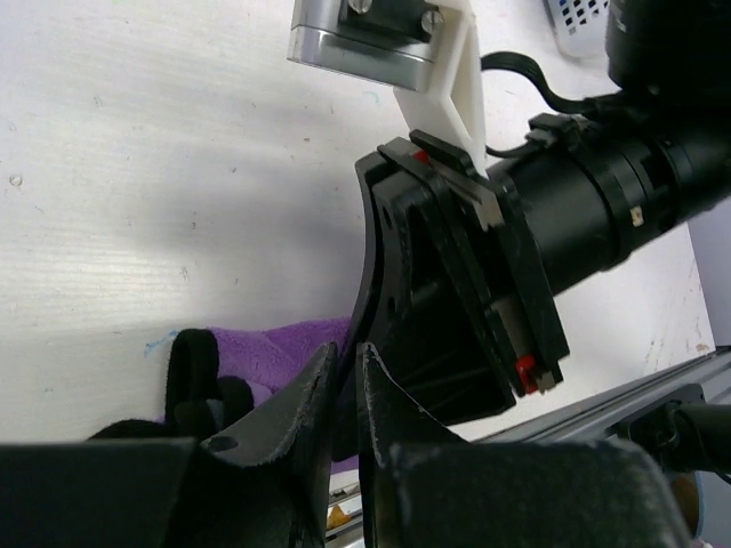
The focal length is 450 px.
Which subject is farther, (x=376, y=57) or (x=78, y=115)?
(x=78, y=115)

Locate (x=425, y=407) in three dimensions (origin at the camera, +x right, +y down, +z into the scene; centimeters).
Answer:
(2.1, 5.2, 17.8)

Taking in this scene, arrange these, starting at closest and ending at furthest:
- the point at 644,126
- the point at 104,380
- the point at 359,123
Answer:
1. the point at 644,126
2. the point at 104,380
3. the point at 359,123

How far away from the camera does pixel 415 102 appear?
14.4cm

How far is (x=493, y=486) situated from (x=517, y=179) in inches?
5.37

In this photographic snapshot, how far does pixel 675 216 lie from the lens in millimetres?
158

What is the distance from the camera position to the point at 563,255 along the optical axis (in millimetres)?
151

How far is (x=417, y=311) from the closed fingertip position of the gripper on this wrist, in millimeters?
27

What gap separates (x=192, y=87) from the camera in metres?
0.214

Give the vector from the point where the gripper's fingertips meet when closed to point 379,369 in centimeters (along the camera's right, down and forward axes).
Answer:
(1.0, 0.0, -3.0)

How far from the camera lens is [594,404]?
1.244 feet

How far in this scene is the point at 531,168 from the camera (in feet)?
0.503

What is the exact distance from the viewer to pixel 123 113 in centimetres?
19.3

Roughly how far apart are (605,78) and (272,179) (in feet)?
1.598

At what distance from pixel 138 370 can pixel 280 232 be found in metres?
0.092

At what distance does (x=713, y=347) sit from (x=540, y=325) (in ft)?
1.956

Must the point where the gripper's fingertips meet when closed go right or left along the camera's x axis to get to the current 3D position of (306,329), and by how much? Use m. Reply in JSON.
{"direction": "left", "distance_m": 0.023}

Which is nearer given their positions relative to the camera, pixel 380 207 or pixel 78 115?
pixel 380 207

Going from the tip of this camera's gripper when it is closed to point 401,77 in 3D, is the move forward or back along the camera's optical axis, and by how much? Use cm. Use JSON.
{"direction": "back", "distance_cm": 2.1}

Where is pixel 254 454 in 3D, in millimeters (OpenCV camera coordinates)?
(-17, 26, 64)

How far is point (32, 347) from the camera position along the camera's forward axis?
159 mm

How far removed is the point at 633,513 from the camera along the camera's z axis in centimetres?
3.0

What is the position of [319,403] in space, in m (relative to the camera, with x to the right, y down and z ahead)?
(-0.012, 0.029, 0.102)

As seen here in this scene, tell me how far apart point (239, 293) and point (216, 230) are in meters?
0.032

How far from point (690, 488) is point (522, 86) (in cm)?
42.0

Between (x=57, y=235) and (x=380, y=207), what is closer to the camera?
(x=380, y=207)

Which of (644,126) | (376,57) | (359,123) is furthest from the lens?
(359,123)
